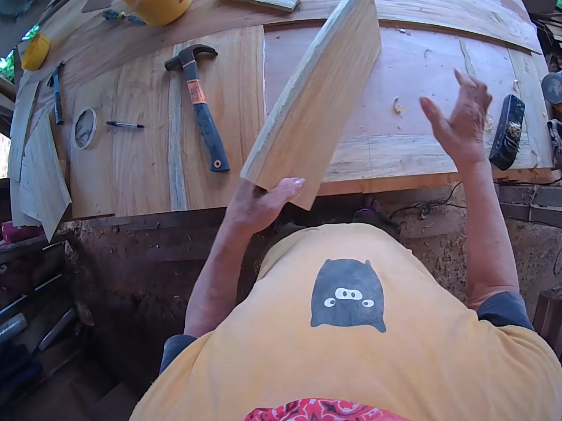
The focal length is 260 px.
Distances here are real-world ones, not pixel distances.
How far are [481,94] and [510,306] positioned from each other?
31.0 centimetres

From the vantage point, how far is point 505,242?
0.281m

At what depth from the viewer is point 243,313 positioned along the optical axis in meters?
0.275

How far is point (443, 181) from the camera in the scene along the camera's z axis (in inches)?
20.13

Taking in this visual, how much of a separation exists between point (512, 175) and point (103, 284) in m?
2.255

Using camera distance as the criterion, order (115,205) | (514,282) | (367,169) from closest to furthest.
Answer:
(514,282) → (367,169) → (115,205)

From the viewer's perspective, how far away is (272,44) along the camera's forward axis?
0.519 meters

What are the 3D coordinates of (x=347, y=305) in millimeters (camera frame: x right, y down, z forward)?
(60, 90, 227)

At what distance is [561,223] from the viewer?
2.156 ft

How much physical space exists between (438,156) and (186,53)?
2.084 ft

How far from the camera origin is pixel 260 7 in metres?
0.496

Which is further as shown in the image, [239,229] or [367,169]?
[367,169]

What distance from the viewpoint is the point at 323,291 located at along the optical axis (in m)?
0.252

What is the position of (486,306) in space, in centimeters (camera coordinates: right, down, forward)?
(23.9, 12.2, 22.3)

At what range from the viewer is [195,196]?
1.788ft

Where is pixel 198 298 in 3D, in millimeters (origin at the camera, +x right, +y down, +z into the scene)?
(-136, 138, 384)

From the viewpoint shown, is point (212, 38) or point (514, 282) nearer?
point (514, 282)

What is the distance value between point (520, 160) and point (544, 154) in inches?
4.76

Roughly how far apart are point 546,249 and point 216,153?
2.154m

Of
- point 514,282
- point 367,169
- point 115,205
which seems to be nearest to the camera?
point 514,282

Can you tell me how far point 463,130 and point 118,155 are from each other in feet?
2.431

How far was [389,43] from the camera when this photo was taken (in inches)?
18.96
